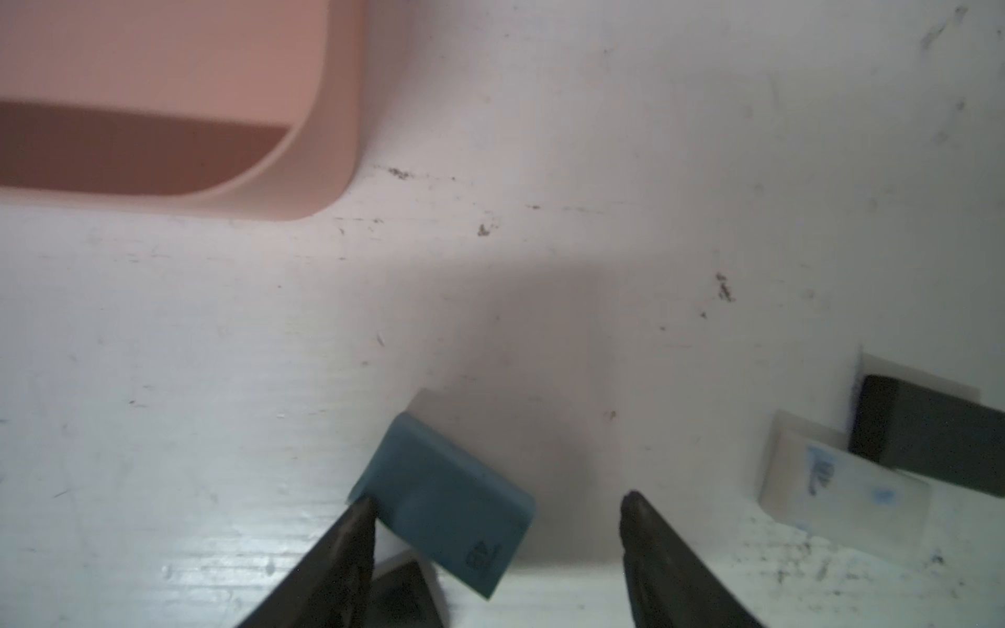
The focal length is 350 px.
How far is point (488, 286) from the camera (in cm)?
10.5
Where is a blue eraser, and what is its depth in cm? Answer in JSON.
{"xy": [451, 506], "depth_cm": 9.3}
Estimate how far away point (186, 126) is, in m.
0.094
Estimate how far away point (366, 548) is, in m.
0.087
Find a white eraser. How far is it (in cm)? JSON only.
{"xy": [842, 498], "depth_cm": 10.3}
